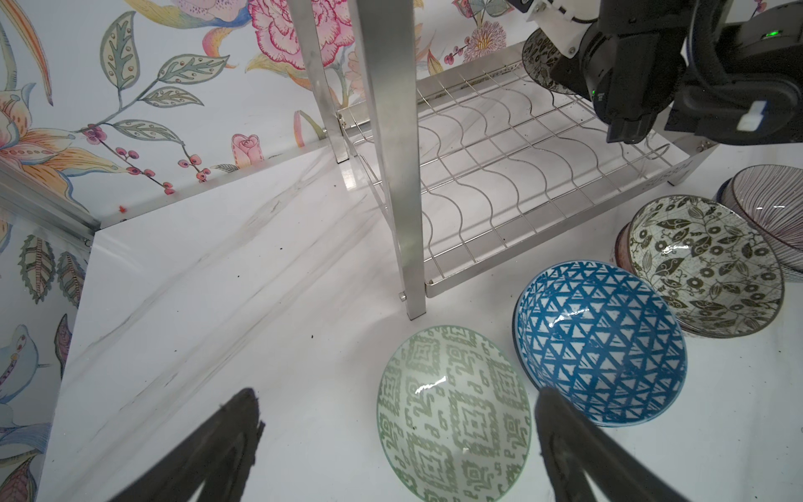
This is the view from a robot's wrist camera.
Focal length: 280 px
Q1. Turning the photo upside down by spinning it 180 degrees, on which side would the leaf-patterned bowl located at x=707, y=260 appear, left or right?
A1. left

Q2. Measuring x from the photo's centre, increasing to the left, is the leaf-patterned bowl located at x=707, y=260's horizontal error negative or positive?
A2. negative

